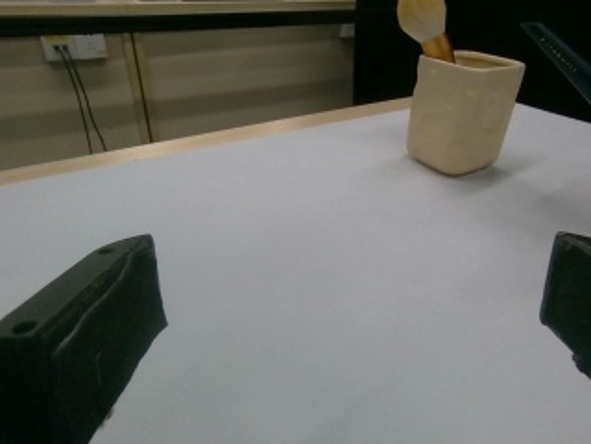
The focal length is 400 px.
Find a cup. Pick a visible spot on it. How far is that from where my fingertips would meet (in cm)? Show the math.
Where the fingertips would meet: at (345, 249), depth ≈ 11.4 cm
Cup: at (466, 89), depth ≈ 36.7 cm
Ahead = object depth - fingertip depth = 36.7 - 11.4 = 25.3 cm
Right of the fingertips ≈ 13.3 cm
Down from the fingertips ≈ -13.0 cm
Total distance = √(ahead² + right² + down²) = √(25.3² + 13.3² + (-13.0)²) = 31.4 cm
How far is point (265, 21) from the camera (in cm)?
117.0
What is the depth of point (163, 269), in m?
0.277
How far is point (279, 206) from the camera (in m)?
0.355
